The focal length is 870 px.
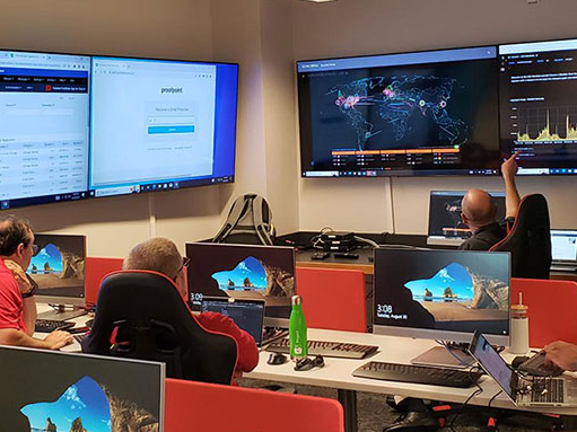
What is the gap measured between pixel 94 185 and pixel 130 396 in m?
3.87

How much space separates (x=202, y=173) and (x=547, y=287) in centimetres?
330

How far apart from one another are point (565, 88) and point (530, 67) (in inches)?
11.2

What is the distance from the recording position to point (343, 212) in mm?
7024

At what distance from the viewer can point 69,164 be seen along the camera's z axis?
220 inches

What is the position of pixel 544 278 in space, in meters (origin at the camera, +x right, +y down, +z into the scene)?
(1.37, 0.33, 4.64)

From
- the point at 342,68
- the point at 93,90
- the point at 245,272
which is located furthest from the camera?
the point at 342,68

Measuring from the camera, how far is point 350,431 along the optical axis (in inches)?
151

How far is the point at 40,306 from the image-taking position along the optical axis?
5.35m

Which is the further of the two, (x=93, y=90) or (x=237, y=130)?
(x=237, y=130)

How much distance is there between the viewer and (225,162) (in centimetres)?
674

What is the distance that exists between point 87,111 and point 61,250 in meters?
1.16

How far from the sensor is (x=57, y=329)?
15.0ft

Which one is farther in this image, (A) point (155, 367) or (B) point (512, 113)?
(B) point (512, 113)

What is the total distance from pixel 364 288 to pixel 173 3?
3248 mm

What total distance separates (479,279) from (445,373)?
43 centimetres

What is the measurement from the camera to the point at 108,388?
2096 millimetres

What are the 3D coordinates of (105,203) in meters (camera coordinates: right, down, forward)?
(-1.28, -0.09, 6.14)

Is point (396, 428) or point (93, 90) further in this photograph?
point (93, 90)

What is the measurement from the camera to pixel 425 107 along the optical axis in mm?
6415

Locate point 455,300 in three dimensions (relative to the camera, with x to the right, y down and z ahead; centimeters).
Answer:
(71, 36, 369)

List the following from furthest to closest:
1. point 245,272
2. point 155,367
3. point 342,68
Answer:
point 342,68, point 245,272, point 155,367

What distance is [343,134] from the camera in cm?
678
